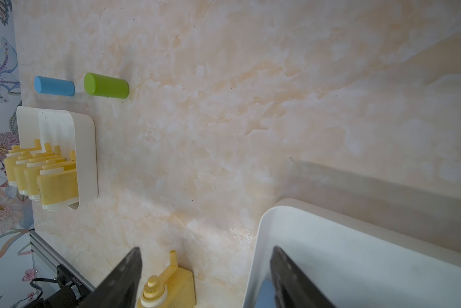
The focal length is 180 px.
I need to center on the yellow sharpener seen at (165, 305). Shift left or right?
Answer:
The side of the gripper that the yellow sharpener seen at (165, 305) is on is the left.
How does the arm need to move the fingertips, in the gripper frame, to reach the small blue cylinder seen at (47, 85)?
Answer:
Using the gripper's own axes, the move from the fingertips to the small blue cylinder seen at (47, 85) is 30.2 cm to the left, 4.7 cm up and 29.8 cm forward.
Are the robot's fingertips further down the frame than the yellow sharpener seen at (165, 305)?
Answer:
No.
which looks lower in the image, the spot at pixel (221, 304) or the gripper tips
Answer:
The spot at pixel (221, 304) is lower in the image.
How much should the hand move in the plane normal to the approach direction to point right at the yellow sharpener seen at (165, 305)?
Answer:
Aligning the claw with the yellow sharpener seen at (165, 305) in the gripper's own frame takes 5.2 cm to the left and 17.4 cm down.
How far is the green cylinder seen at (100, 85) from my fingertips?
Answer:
The separation between the fingertips and the green cylinder seen at (100, 85) measures 27.2 cm.
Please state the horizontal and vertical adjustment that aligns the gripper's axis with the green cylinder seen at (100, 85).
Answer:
The alignment correction needed for the green cylinder seen at (100, 85) in the gripper's frame is 15.5 cm to the left and 5.6 cm up.
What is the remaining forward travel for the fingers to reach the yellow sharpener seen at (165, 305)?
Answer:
Measured along the approach axis, the fingertips are short of the yellow sharpener seen at (165, 305) by 6.6 cm.
